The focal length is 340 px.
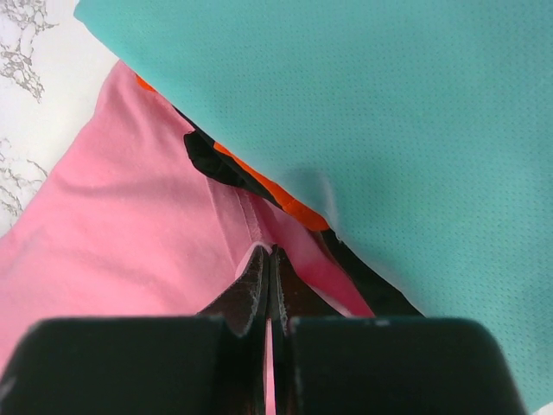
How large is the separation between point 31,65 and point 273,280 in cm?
25.9

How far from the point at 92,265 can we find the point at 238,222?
4.72 inches

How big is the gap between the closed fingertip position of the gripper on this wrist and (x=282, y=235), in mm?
46

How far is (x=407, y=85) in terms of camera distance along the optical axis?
0.091 meters

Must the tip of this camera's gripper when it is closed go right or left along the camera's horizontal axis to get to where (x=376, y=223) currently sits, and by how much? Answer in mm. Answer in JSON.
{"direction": "right", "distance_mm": 32}

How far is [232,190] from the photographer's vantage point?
0.638 ft

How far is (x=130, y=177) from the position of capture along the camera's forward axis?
0.209 m

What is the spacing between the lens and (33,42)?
24.3 cm

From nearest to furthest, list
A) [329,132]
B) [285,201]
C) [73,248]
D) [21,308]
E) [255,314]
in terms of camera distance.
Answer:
[255,314], [329,132], [285,201], [73,248], [21,308]

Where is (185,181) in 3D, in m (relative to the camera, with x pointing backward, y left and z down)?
(-0.203, 0.054, -0.016)

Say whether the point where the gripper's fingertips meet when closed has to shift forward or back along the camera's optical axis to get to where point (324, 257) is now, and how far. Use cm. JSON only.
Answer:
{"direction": "forward", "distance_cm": 4.2}

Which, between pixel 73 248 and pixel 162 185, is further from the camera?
pixel 73 248

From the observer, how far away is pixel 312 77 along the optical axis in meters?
0.099

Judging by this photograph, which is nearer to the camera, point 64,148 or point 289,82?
point 289,82

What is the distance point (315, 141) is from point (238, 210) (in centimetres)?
10.1

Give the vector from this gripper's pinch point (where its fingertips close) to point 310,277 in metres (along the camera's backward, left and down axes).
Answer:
(-0.045, -0.022, 0.019)

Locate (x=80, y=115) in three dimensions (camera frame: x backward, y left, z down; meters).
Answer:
(-0.235, 0.137, -0.065)

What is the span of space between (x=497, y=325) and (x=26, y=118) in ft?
1.027

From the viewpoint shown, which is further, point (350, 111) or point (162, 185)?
point (162, 185)

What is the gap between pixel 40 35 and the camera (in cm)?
24.0

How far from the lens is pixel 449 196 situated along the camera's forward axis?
9.5 cm

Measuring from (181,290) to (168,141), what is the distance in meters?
0.096

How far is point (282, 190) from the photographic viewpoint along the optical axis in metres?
0.135

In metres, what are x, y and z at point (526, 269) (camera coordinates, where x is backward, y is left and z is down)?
(-0.090, -0.068, 0.016)

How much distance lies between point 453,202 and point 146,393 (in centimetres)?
9.2

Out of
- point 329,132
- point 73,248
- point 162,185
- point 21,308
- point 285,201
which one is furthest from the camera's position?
point 21,308

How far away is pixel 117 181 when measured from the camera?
0.691 ft
